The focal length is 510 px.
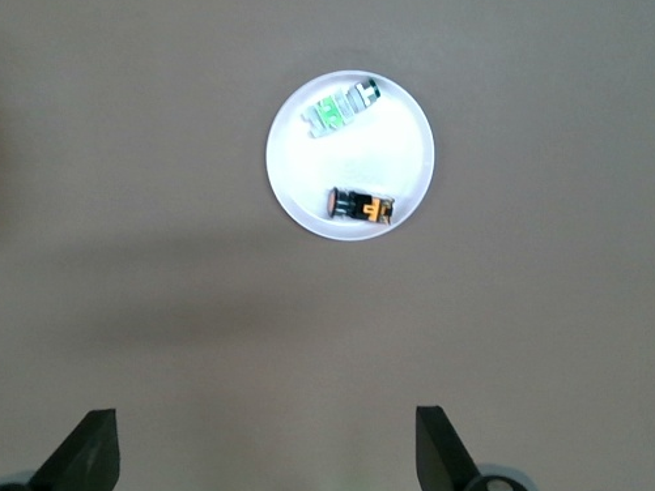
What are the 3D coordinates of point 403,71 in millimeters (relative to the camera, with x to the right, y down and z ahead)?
(82, -191, 554)

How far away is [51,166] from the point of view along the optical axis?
1.827 ft

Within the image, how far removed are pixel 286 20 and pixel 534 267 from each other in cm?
40.0

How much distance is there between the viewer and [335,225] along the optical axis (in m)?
0.581

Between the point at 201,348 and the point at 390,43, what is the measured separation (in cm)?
41.5

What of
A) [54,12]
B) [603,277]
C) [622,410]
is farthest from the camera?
[622,410]

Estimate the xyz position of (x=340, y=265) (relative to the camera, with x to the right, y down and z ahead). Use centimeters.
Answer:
(1.5, 2.4, 59.9)

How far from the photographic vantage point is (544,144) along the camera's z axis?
0.579 meters

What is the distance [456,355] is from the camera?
631 millimetres

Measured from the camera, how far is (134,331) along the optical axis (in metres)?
0.604

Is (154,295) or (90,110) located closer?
(90,110)

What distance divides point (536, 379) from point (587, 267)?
0.497ft

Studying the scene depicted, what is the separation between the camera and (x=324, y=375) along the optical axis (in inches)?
24.72

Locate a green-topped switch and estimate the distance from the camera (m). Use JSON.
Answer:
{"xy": [340, 109], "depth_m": 0.535}

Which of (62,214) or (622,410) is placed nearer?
(62,214)

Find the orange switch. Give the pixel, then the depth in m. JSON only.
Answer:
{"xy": [361, 206], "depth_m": 0.553}

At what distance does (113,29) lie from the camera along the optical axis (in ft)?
1.735

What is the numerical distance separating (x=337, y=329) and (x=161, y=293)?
216mm

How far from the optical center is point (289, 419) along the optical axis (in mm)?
639
